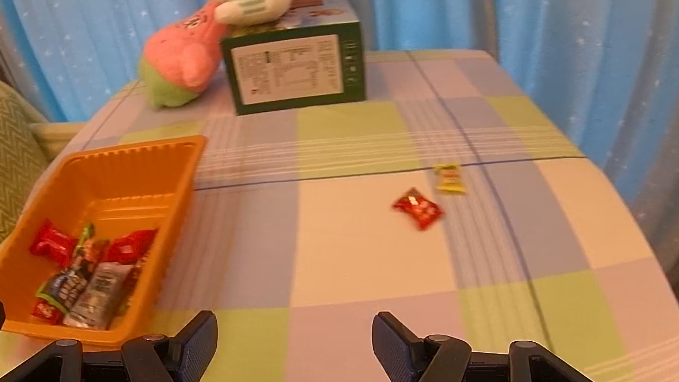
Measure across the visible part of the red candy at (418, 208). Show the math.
Physical span ≈ 4.1 cm
Opposite edges: (403, 196), (434, 221)
Span in pixels = √((434 − 403)² + (221 − 196)²) = 40 px
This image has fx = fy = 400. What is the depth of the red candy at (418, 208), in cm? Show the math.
Depth = focal length × physical span / span in pixels = 400 × 4.1 / 40 = 41.0 cm
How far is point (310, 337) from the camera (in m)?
0.32
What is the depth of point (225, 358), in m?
0.31
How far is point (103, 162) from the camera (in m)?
0.47
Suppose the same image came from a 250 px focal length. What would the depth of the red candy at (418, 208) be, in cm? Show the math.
Depth = focal length × physical span / span in pixels = 250 × 4.1 / 40 = 25.6 cm
